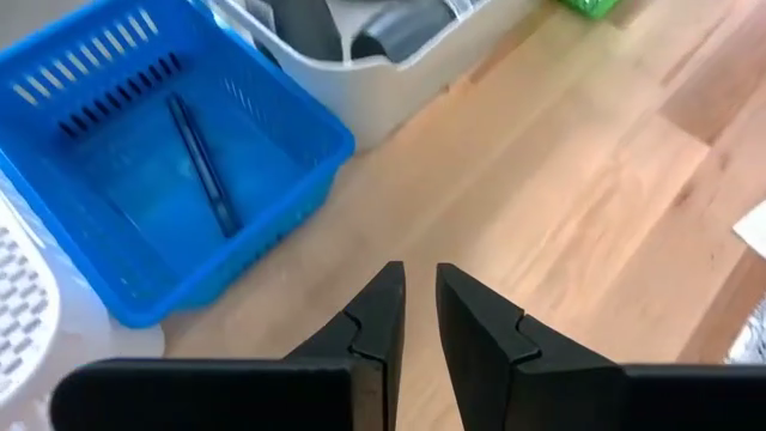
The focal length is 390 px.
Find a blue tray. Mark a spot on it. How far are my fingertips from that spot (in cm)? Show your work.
Where the fingertips would meet: at (421, 286), depth ≈ 11.0 cm
Blue tray: at (97, 165), depth ≈ 21.3 cm
Ahead = object depth - fingertip depth = 21.3 - 11.0 = 10.3 cm
Right of the fingertips ≈ -17.0 cm
Down from the fingertips ≈ -4.9 cm
Straight-line distance = sqrt(ahead^2 + right^2 + down^2) = sqrt(10.3^2 + (-17.0)^2 + (-4.9)^2) = 20.5 cm
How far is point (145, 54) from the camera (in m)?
0.22
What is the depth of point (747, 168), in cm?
23.3
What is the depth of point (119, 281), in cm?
14.8
